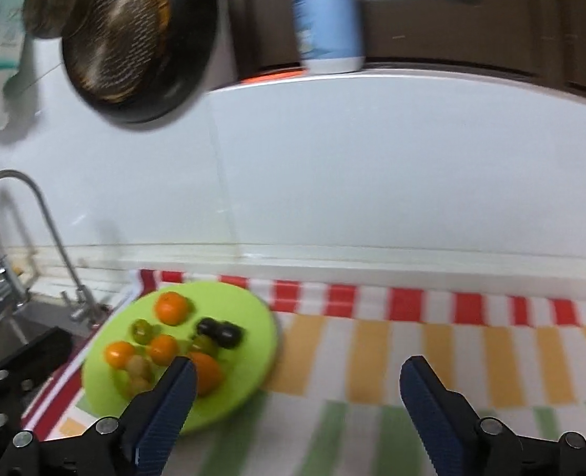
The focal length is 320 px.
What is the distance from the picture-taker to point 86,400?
0.262 meters

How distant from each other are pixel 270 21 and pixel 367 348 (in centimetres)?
37.5

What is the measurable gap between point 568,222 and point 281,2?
0.409 m

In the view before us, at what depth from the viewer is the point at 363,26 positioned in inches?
11.76

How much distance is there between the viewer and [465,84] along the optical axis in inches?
9.67

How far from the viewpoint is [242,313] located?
0.347 m

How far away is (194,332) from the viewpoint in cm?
33.9

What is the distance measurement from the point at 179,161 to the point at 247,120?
99 millimetres

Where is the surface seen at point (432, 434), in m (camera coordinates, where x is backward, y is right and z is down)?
(-0.076, 0.041, 0.057)

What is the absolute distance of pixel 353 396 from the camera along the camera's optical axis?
25.3 cm

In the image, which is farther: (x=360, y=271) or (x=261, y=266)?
(x=261, y=266)

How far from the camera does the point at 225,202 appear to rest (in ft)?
1.215

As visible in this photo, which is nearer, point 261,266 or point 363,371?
point 363,371

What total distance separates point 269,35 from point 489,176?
0.287 meters

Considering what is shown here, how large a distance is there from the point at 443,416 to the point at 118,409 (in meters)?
0.286

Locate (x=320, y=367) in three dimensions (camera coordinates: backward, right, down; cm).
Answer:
(-28.8, 2.5, 12.2)

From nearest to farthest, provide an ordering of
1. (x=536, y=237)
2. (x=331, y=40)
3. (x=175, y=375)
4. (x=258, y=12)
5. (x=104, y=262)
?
(x=175, y=375) → (x=331, y=40) → (x=536, y=237) → (x=258, y=12) → (x=104, y=262)

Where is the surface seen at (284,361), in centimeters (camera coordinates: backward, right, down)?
(-29.9, -0.8, 12.0)

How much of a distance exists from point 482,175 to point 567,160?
108 mm

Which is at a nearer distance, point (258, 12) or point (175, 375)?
point (175, 375)

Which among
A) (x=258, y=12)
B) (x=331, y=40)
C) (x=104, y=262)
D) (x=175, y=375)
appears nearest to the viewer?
(x=175, y=375)

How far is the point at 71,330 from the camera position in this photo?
0.396m

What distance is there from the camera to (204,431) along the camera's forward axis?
23.4cm
